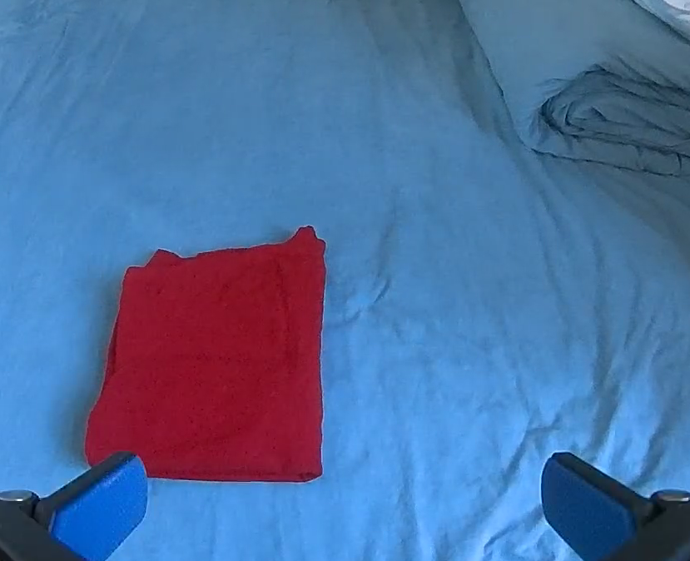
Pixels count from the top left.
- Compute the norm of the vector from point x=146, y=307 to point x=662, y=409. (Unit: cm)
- Close to 58.4 centimetres.
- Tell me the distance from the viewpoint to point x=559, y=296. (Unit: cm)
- 69.4 centimetres from the camera.
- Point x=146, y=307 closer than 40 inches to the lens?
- yes
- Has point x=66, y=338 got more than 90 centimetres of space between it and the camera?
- no
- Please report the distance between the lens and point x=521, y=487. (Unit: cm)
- Its depth is about 54.7 centimetres.
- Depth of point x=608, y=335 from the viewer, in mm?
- Estimated at 660 millimetres.
